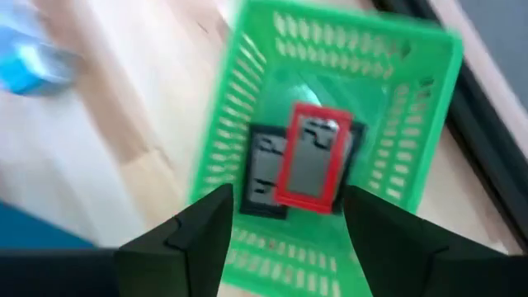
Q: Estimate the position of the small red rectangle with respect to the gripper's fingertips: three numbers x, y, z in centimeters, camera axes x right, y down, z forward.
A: (2.2, 1.5, 5.2)
